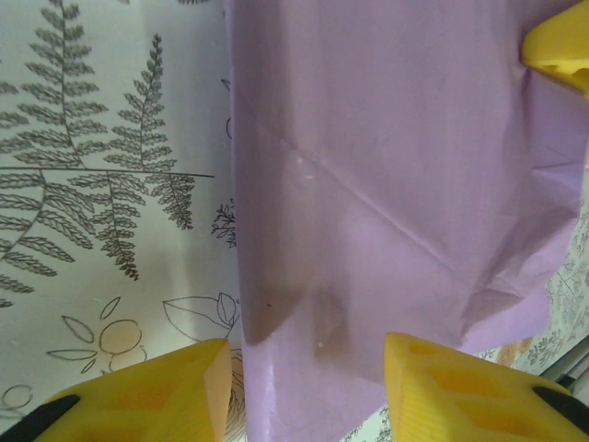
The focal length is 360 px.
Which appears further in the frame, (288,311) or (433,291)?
(433,291)

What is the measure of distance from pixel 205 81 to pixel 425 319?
0.141 metres

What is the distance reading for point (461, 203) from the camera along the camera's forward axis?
0.168m

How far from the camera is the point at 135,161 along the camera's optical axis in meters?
0.090

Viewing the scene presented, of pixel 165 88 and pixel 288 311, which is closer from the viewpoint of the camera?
pixel 165 88

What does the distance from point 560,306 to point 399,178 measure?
0.327 m

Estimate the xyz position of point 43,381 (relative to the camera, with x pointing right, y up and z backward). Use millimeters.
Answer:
(-63, -39, -87)

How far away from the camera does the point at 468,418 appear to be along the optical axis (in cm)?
5.7

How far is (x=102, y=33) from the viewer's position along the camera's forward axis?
0.080 meters

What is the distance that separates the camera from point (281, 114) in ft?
0.355

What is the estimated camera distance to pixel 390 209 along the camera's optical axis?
0.463 feet

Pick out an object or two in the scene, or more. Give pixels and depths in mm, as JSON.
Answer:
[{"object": "fern-printed tablecloth", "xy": [101, 183], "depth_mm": 86}]

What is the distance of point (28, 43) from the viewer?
0.239 feet

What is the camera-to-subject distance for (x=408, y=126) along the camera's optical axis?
138 mm

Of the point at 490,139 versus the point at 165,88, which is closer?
the point at 165,88

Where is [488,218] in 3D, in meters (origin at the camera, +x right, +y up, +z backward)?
(0.098, 0.001, -0.183)

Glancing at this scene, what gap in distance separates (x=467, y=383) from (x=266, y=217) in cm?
7.0
